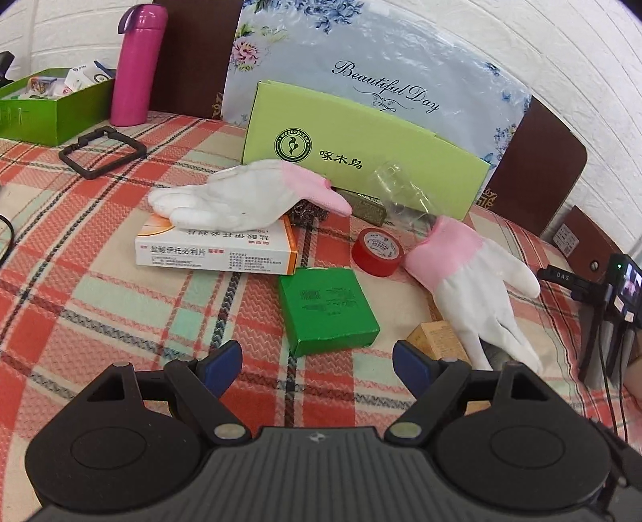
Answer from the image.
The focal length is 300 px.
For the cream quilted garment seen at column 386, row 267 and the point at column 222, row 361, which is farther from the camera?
No cream quilted garment visible
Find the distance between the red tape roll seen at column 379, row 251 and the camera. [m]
0.266m
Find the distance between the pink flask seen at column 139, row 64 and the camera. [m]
0.295m
